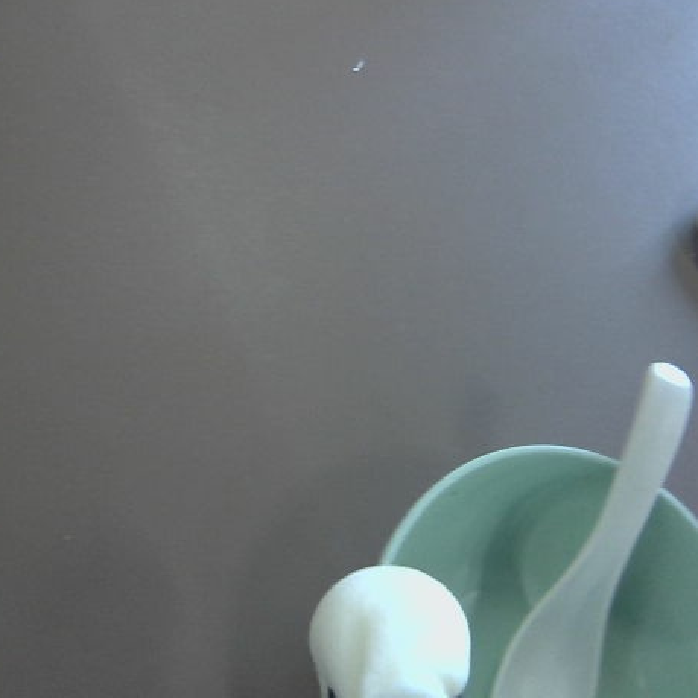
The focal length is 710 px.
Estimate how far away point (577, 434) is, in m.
0.310
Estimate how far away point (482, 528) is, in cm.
25.7
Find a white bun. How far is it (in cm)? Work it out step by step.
Pixel: (394, 631)
Edges: (309, 631), (469, 631)
Span in pixels = 469 - 309 = 160 px
Actual span ≈ 4.1 cm
Depth = focal length · actual span / span in pixels = 710 · 4.1 / 160 = 18.2 cm
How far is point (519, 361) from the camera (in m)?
0.320
